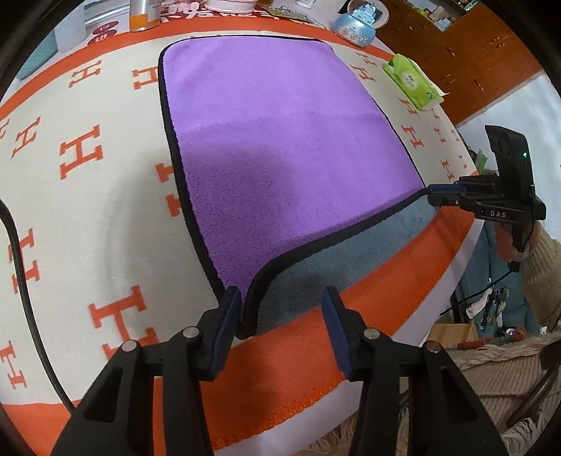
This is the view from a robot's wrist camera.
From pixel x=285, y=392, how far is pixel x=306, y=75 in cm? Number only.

33.4

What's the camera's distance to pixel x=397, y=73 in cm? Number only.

32.3

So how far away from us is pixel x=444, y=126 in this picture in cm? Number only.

40.2

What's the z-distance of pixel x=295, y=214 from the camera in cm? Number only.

16.3

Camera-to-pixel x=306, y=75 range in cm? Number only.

21.6

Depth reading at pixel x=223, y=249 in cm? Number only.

13.9

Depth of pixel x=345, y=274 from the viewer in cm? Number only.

14.9

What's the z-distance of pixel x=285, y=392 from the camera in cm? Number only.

13.1

